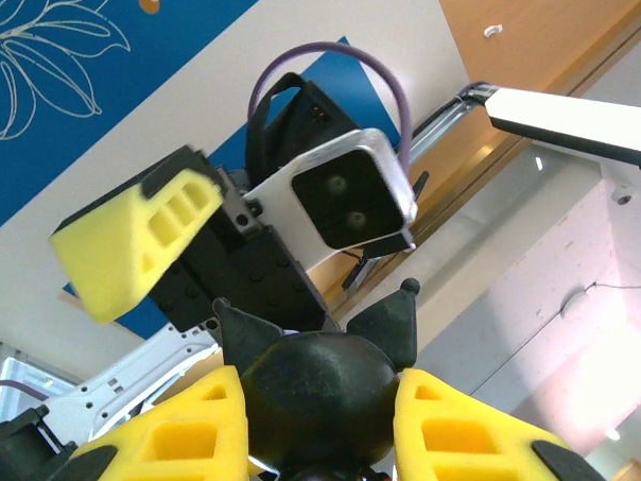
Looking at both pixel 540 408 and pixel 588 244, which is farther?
pixel 540 408

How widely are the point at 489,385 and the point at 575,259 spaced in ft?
3.424

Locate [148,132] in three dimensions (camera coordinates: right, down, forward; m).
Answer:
(-0.260, -0.163, 0.625)

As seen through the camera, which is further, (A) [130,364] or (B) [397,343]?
(A) [130,364]

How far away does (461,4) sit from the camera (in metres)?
0.962

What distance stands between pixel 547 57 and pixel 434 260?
60.01 inches

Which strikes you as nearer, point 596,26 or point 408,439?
point 408,439

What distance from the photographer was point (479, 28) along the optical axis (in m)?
1.015

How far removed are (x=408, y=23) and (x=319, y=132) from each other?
0.618 meters

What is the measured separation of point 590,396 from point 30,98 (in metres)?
4.733

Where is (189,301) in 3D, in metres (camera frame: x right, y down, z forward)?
(-0.063, 0.029, 0.198)

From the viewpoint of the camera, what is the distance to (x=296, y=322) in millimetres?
209

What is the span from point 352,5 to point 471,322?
2.197 metres

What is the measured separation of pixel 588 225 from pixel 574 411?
222.7 cm

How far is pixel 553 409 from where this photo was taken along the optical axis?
363.5cm

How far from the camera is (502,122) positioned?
2.458ft

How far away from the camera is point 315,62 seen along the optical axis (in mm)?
707

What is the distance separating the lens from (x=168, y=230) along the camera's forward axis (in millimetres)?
135

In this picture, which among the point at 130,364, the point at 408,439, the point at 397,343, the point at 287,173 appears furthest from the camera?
the point at 130,364

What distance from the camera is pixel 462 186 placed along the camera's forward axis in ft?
3.758

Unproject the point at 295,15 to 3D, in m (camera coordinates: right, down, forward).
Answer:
(-0.039, -0.354, 0.653)

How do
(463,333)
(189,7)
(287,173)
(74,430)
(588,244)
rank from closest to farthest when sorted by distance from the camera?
1. (287,173)
2. (74,430)
3. (189,7)
4. (463,333)
5. (588,244)

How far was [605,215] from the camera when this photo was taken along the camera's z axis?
2649 mm
